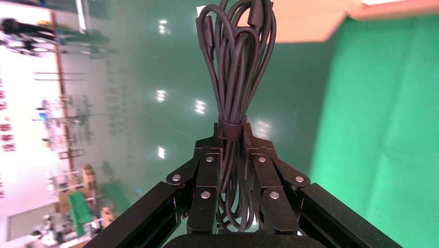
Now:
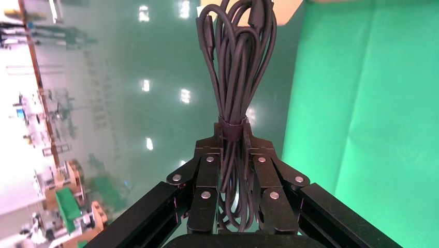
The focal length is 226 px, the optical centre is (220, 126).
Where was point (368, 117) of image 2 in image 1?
[406, 133]
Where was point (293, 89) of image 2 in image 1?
[324, 102]
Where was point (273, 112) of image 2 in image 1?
[301, 125]
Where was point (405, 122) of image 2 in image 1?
out of view
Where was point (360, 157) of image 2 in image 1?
[396, 175]
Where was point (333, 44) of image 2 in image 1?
[369, 59]
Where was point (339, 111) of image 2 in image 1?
[374, 127]
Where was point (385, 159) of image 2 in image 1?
[425, 178]
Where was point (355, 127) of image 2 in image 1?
[391, 143]
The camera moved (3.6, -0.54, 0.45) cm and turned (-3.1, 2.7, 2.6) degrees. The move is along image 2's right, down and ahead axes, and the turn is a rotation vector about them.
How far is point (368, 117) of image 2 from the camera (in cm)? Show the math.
In image 1: (406, 133)
Lens distortion: small
Without the rotation = (406, 133) rotated by (3.1, -2.7, -2.6) degrees = (389, 113)
Shift in x = 389 − 368 = 21 px
Pixels from centre = 389 − 220 = 169 px
Depth = (focal length × move right − pixels from centre × move ahead) / shift = (226 × 3.6 − 169 × 0.45) / 21 = (813.6 − 76.05) / 21 = 737.55 / 21 = 35.1 cm
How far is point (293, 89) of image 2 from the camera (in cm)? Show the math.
In image 1: (324, 102)
Lens distortion: small
Without the rotation = (324, 102) rotated by (3.1, -2.7, -2.6) degrees = (311, 86)
Shift in x = 311 − 293 = 18 px
Pixels from centre = 311 − 220 = 91 px
Depth = (focal length × move right − pixels from centre × move ahead) / shift = (226 × 3.6 − 91 × 0.45) / 18 = (813.6 − 40.95) / 18 = 772.65 / 18 = 42.9 cm
